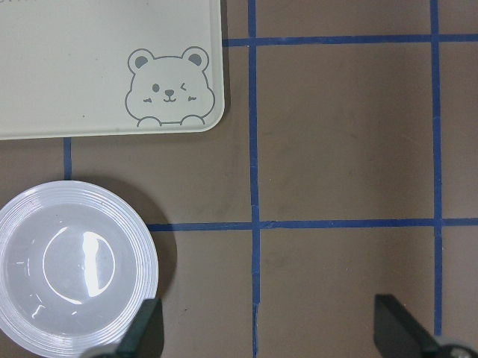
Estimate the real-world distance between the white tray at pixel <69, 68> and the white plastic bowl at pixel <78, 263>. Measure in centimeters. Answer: around 25.4 cm
